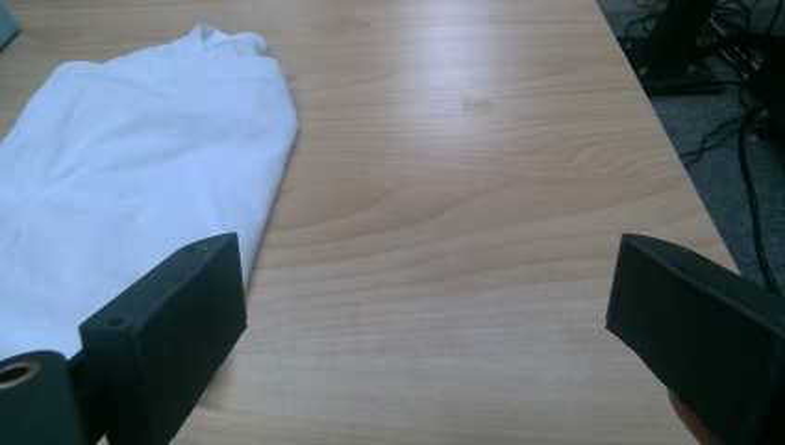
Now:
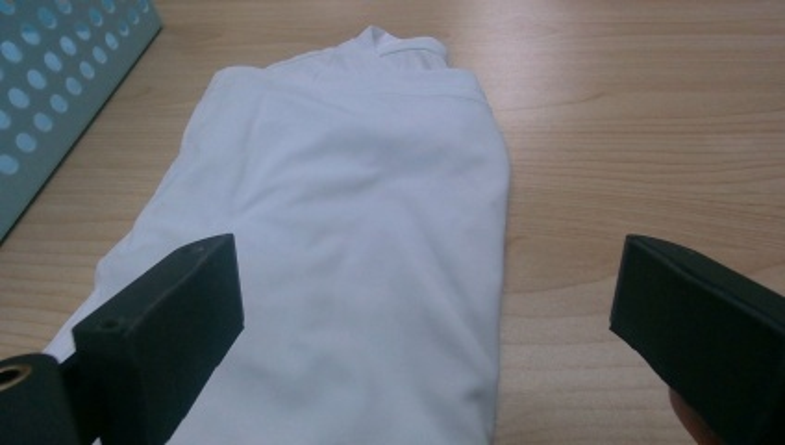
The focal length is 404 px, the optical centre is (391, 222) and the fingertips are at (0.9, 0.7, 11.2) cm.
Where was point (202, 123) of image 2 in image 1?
[32, 110]
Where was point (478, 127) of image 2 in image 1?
[271, 103]
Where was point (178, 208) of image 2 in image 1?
out of view
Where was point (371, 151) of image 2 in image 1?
[177, 126]
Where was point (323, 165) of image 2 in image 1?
[134, 140]
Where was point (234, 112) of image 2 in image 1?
[61, 99]
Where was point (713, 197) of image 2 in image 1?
[453, 148]
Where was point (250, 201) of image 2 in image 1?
[64, 171]
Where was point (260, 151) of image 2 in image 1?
[79, 130]
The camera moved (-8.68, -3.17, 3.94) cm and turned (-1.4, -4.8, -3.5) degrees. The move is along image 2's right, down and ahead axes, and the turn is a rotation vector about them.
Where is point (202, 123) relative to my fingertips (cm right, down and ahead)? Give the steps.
In image 1: (32, 110)
Lens distortion: small
Without the rotation = (32, 110) rotated by (1.4, 4.8, 3.5) degrees = (93, 88)
Disparity in x = 93 - 202 = -109 px
Pixels from centre = 93 - 391 = -298 px
Depth = (focal length × move right - pixels from centre × move ahead) / disparity = (404 × (-8.68) - (-298) × 3.94) / (-109) = (-3506.72 - (-1174.12)) / (-109) = -2332.6 / (-109) = 21.4 cm
Right of the camera = (x - centre x) × depth / focal length = (202 - 391) × 21.4 / 404 = -10.0 cm
Down from the camera = (y - centre y) × depth / focal length = (123 - 222) × 21.4 / 404 = -5.2 cm
From the fingertips = (right, down, depth) - fingertips = (-10.0, -5.2, 21.4) - (0.9, 0.7, 11.2) = (-10.9, -5.9, 10.2) cm
Between the fingers? no
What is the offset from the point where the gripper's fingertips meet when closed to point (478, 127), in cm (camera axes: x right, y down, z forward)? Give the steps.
In image 1: (271, 103)
Lens distortion: small
Without the rotation = (271, 103) rotated by (1.4, 4.8, 3.5) degrees = (314, 89)
Disparity in x = 314 - 478 = -164 px
Pixels from centre = 314 - 391 = -77 px
Depth = (focal length × move right - pixels from centre × move ahead) / disparity = (404 × (-8.68) - (-77) × 3.94) / (-164) = (-3506.72 - (-303.38)) / (-164) = -3203.34 / (-164) = 19.5 cm
Right of the camera = (x - centre x) × depth / focal length = (478 - 391) × 19.5 / 404 = 4.2 cm
Down from the camera = (y - centre y) × depth / focal length = (127 - 222) × 19.5 / 404 = -4.6 cm
From the fingertips = (right, down, depth) - fingertips = (4.2, -4.6, 19.5) - (0.9, 0.7, 11.2) = (3.3, -5.3, 8.3) cm
Between the fingers? no
